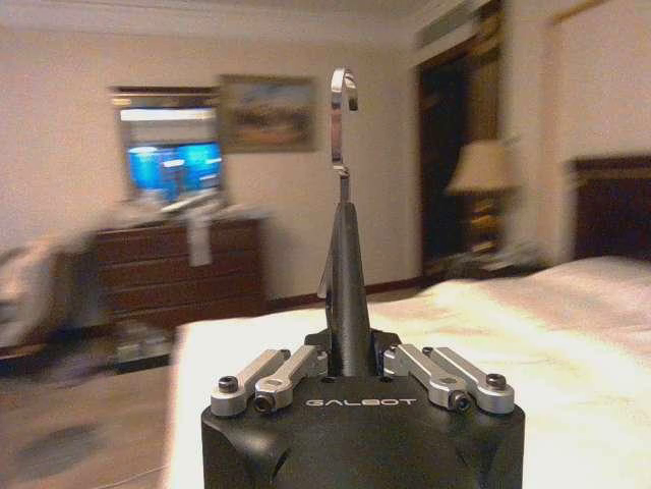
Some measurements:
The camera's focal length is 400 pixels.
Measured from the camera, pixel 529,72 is 8.2 ft away.
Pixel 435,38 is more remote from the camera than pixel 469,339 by 6.6 ft.
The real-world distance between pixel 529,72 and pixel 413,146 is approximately 4.7 ft.
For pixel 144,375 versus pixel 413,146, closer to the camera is pixel 144,375.
